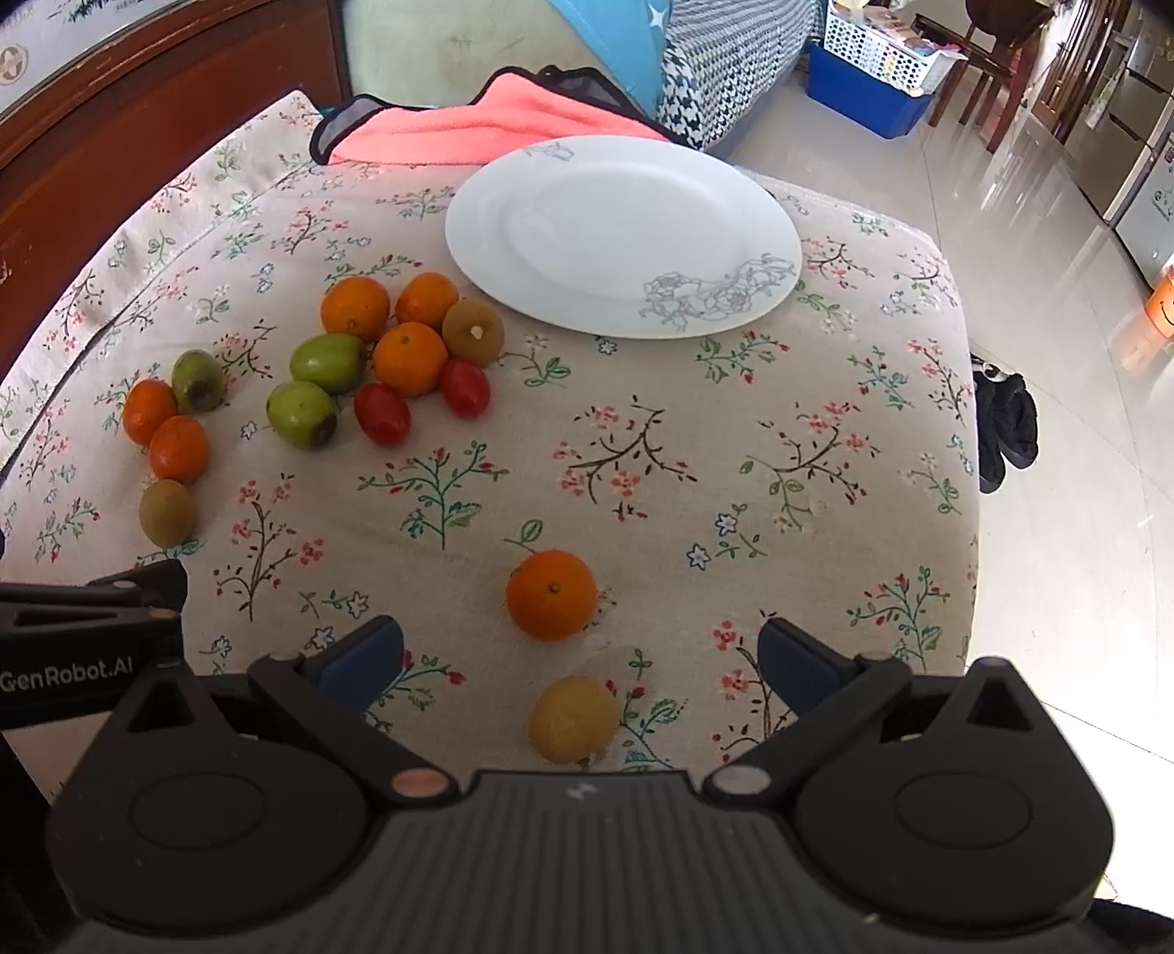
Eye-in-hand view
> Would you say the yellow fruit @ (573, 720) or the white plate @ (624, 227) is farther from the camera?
white plate
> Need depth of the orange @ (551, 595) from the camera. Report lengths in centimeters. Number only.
17.0
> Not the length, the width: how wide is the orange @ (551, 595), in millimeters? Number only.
30
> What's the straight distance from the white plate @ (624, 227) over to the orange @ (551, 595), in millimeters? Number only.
226
